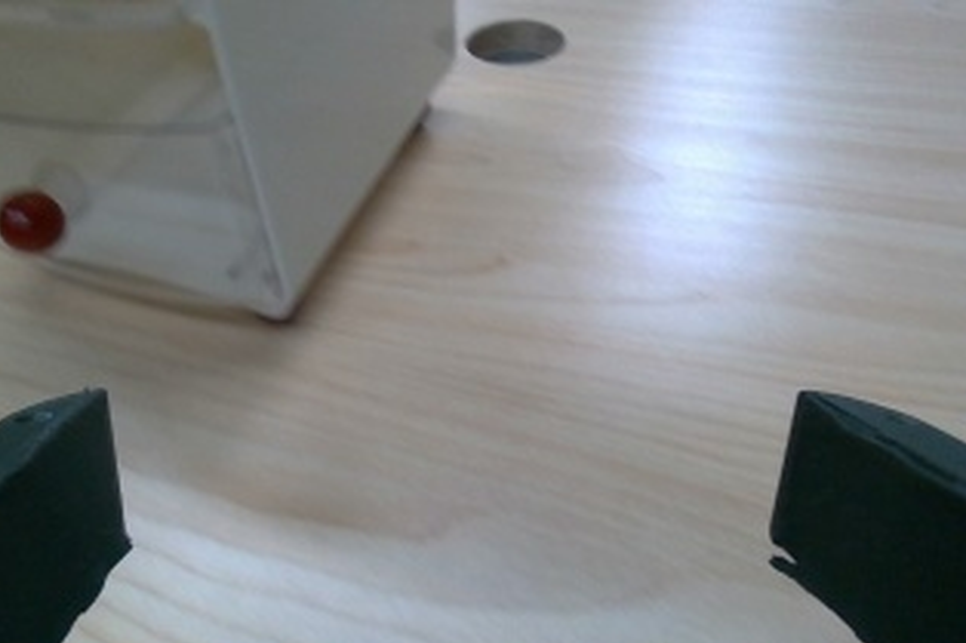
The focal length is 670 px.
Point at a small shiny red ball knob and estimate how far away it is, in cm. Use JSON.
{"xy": [29, 213], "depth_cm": 18.2}
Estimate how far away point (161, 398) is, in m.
0.211
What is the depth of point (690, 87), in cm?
29.8
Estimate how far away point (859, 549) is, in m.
0.073
